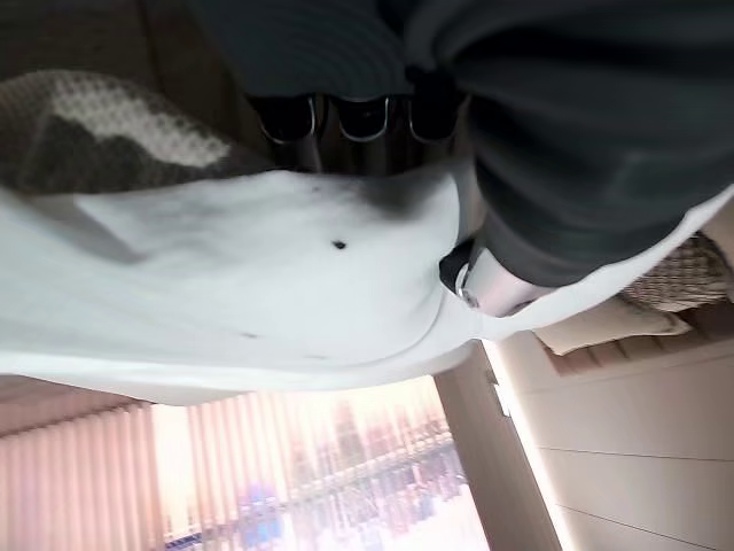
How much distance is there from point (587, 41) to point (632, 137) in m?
0.01

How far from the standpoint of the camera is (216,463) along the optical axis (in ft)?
5.13

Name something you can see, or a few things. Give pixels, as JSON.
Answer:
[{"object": "white cloth", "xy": [228, 287]}]

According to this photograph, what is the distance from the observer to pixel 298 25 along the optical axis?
0.220 ft

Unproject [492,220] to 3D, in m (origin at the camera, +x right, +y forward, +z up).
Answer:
(0.026, 0.080, 0.017)

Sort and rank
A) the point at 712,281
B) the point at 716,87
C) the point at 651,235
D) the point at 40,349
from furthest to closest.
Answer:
1. the point at 712,281
2. the point at 40,349
3. the point at 651,235
4. the point at 716,87

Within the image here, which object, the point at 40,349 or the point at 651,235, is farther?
the point at 40,349

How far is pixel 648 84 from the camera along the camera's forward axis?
44mm

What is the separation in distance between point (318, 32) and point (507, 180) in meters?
0.04

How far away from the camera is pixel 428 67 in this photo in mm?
61

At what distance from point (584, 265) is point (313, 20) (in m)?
0.07

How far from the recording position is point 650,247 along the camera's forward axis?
7.4 centimetres

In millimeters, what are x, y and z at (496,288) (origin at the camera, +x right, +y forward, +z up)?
(32, 95, 2)

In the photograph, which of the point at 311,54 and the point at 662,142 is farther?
the point at 311,54

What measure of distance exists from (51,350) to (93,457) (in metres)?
1.81

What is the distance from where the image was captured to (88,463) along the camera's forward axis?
1.49 meters

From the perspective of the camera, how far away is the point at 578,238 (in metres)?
0.07

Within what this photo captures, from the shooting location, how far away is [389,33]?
0.07 metres
